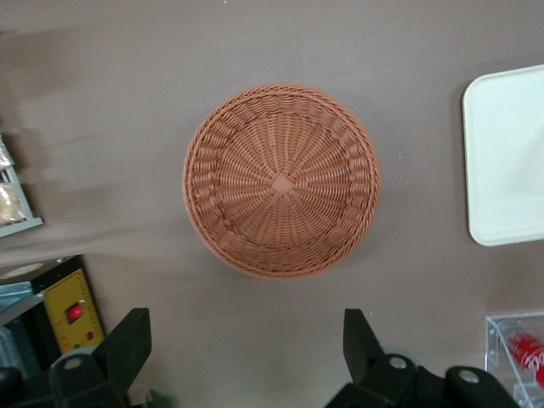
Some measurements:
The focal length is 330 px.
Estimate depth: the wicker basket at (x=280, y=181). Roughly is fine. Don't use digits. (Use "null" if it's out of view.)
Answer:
Twenty-one inches.
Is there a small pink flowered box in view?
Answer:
No.
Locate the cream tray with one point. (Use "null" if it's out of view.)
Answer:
(x=510, y=170)
